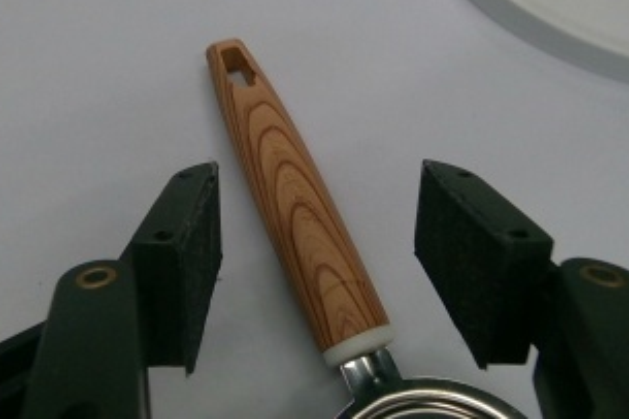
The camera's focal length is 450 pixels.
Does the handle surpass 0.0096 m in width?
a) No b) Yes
b

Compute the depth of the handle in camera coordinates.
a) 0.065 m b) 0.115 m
b

